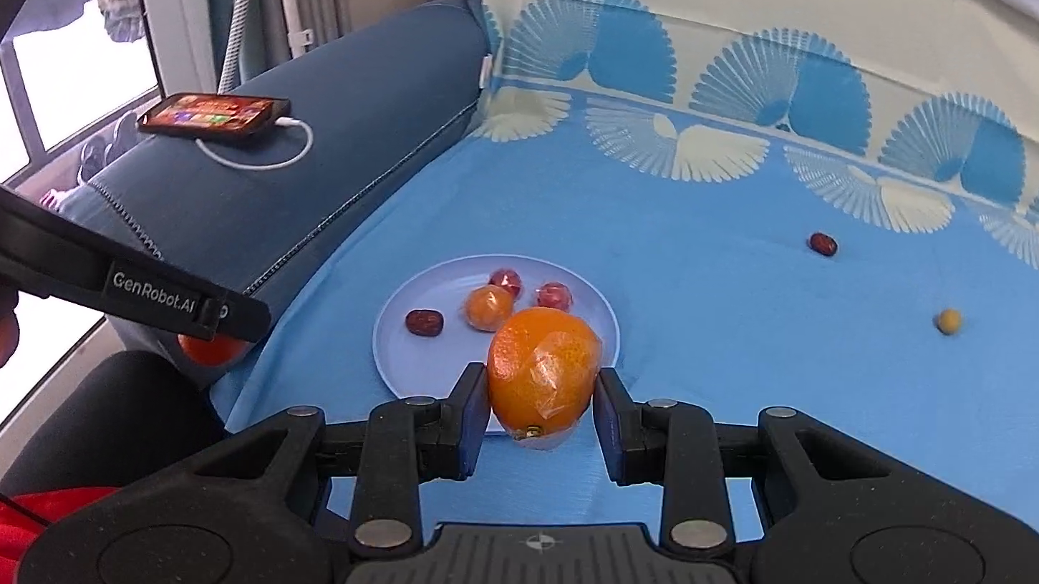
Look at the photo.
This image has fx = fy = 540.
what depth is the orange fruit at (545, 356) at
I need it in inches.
Around 5.2 inches.
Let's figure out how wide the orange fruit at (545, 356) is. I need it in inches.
1.1 inches, roughly.
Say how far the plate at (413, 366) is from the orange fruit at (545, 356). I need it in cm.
Roughly 31.5 centimetres.
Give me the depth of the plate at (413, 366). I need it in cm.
Roughly 42.1 centimetres from the viewpoint.
